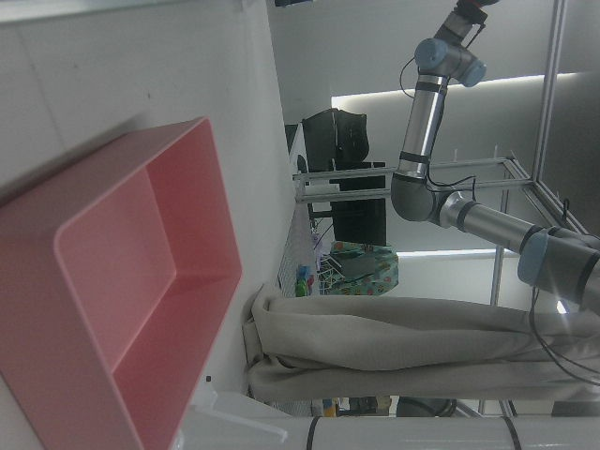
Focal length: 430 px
depth to the point at (x=87, y=405)	13 inches
range to the point at (x=54, y=305)	11 inches
farther one between the point at (x=100, y=19) and the point at (x=109, y=184)	the point at (x=100, y=19)
the point at (x=168, y=228) distance from viewpoint	24 inches
range to the point at (x=542, y=243)	36 inches
estimated depth of the point at (x=181, y=361)	19 inches
real distance the point at (x=181, y=361) to the point at (x=87, y=405)	6 inches
